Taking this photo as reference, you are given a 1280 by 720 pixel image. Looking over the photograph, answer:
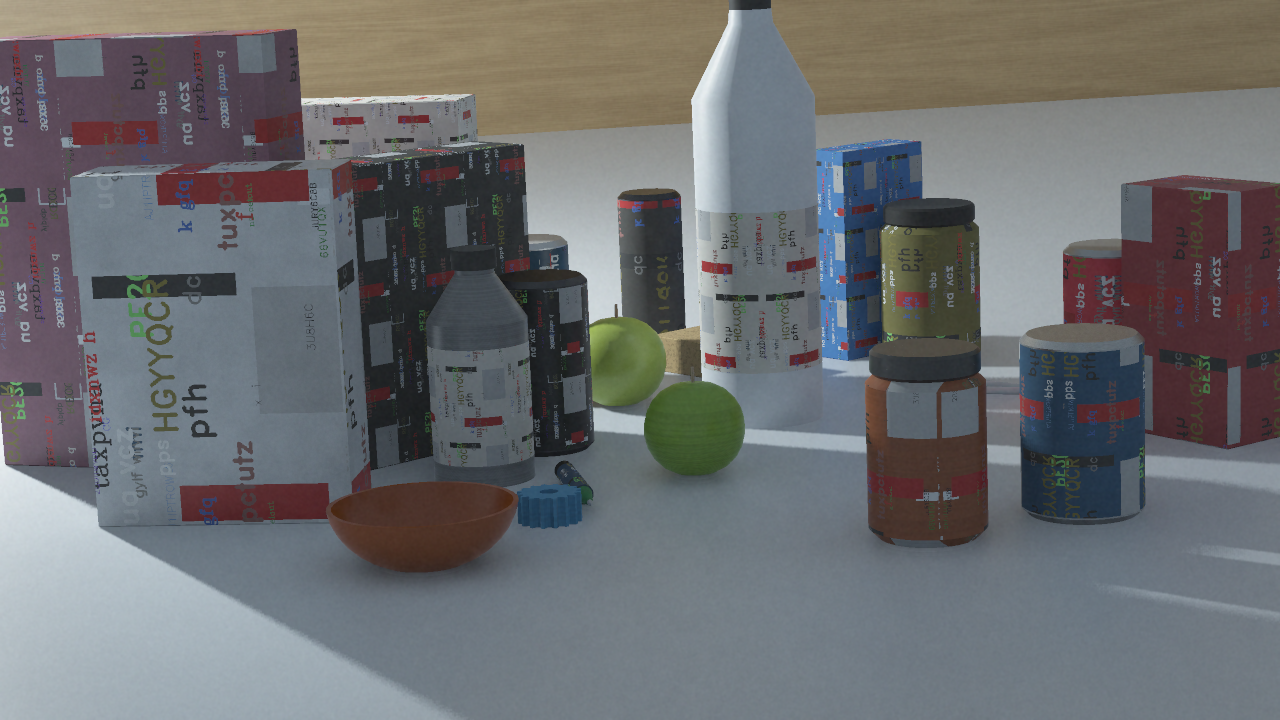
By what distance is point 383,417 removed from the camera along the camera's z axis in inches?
67.47

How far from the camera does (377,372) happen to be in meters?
1.706

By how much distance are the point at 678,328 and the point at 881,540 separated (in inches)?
25.44

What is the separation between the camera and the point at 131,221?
154.6 cm

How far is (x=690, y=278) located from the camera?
2.498 metres

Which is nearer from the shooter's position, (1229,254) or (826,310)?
(1229,254)

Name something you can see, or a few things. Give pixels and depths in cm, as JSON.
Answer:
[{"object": "bowl", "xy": [423, 511], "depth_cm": 151.3}, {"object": "can", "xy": [1082, 423], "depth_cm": 147.5}]

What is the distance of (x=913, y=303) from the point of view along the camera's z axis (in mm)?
1988

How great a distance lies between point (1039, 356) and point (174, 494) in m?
0.543

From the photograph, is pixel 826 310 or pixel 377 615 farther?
pixel 826 310

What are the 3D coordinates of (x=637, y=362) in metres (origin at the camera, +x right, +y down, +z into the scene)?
(-0.002, 0.002, 1.858)

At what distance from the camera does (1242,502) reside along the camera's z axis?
1528mm

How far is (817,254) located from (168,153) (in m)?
0.462

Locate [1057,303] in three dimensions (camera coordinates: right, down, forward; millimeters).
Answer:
(376, -51, 2263)

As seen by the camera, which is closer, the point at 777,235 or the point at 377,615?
the point at 377,615

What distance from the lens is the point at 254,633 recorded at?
1.339 metres

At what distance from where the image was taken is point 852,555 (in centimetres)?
144.5

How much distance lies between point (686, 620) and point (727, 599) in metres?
0.043
